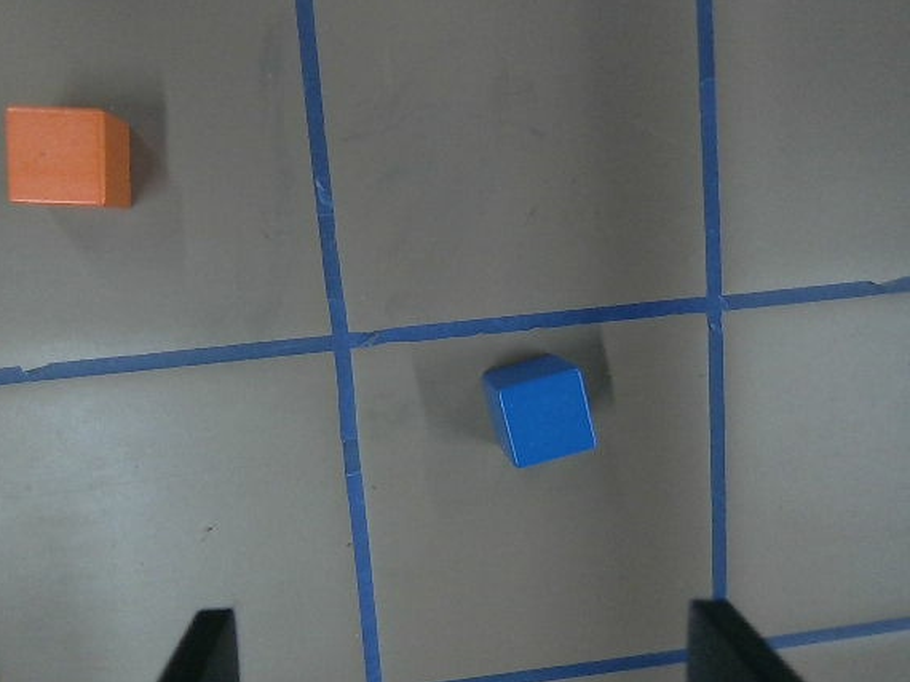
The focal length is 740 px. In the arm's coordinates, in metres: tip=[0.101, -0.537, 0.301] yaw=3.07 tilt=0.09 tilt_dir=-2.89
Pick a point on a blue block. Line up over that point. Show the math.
Blue block: pixel (538, 408)
Where the gripper would land: (384, 406)
Error right in the picture ≈ 0.085 m
Error up in the picture ≈ 0.004 m
Picture right, in the arm's axes = (cos(yaw), sin(yaw)) = (cos(3.07), sin(3.07)) = (-0.997, 0.072)
Picture up, in the arm's axes = (-sin(yaw), cos(yaw)) = (-0.072, -0.997)
Move = error right × picture right + error up × picture up = 0.085 × (-0.997, 0.072) + 0.004 × (-0.072, -0.997) = (-0.085, 0.002) m
New position = tip + move = (0.101, -0.537) + (-0.085, 0.002) = (0.016, -0.535) m
Distance to move = √((-0.085)² + 0.002²) = 0.085 m
Lined up already (within 0.02 m)? 0.085 ≥ 0.02, so no
